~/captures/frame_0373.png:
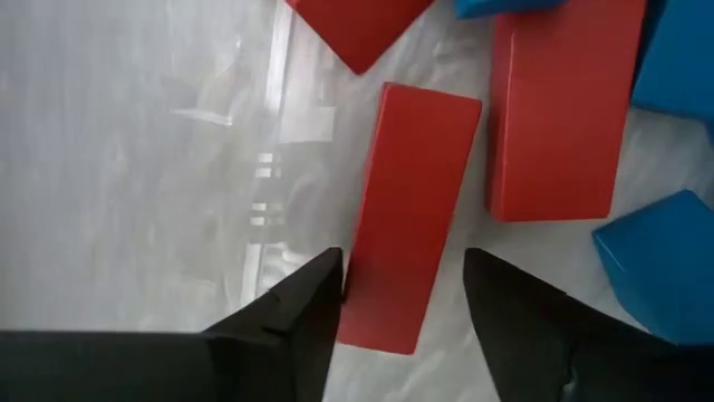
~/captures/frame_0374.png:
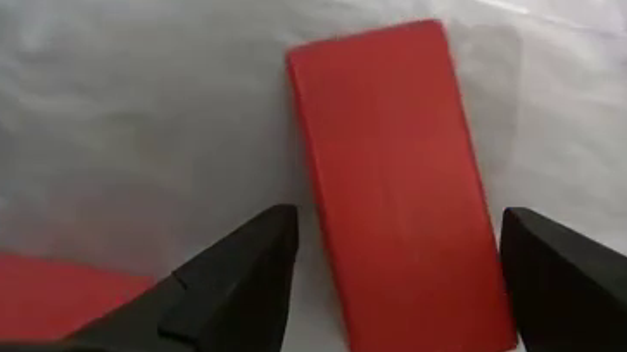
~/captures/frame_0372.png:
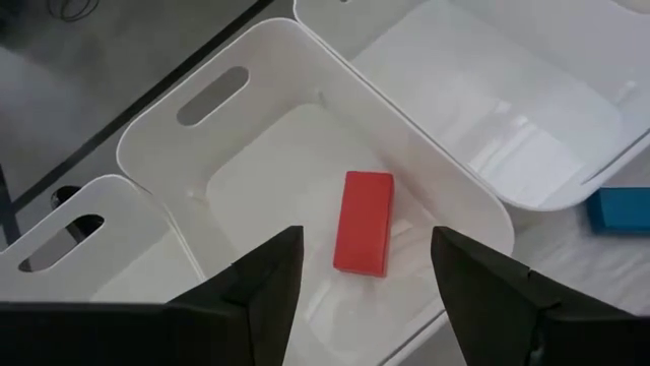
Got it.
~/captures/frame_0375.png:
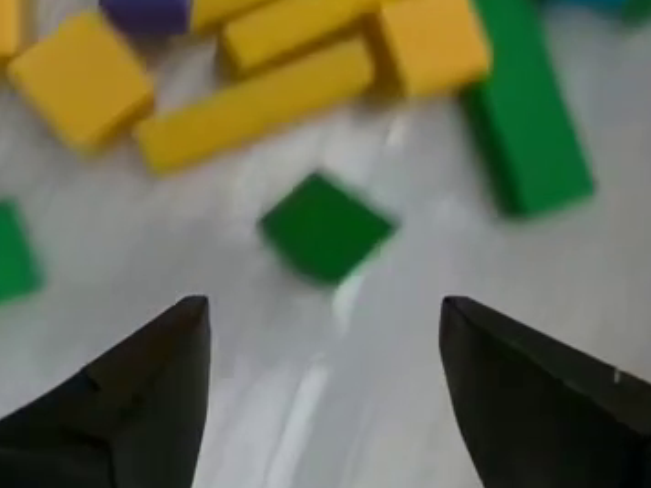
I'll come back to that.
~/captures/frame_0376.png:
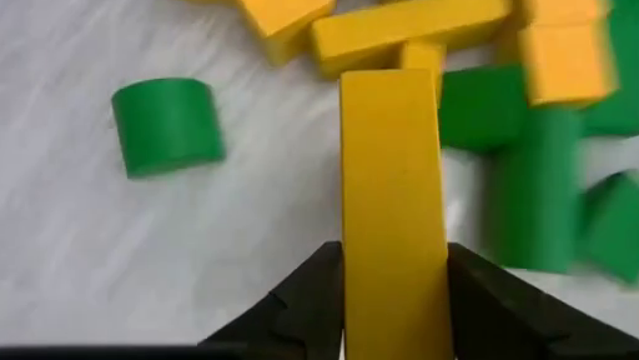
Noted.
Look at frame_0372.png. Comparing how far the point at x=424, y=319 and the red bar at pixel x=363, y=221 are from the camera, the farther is the red bar at pixel x=363, y=221.
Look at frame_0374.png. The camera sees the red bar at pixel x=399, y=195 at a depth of 94mm.
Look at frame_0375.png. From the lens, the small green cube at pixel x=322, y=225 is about 189mm away.
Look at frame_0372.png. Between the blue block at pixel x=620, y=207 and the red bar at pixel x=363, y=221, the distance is 144mm.
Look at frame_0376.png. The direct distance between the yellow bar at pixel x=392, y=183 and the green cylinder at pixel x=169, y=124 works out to 89mm.
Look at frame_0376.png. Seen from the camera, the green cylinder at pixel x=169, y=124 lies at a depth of 147mm.
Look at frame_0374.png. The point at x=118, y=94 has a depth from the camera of 97mm.
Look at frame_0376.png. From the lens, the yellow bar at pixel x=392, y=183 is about 95mm away.
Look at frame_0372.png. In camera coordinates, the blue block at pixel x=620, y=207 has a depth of 183mm.
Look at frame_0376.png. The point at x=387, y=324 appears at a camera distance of 88mm.
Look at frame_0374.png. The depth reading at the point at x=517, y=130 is 108mm.
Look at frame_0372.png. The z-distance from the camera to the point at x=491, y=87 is 239mm.
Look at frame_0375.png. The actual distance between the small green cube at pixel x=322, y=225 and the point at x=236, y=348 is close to 50mm.
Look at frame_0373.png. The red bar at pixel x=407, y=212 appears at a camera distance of 94mm.
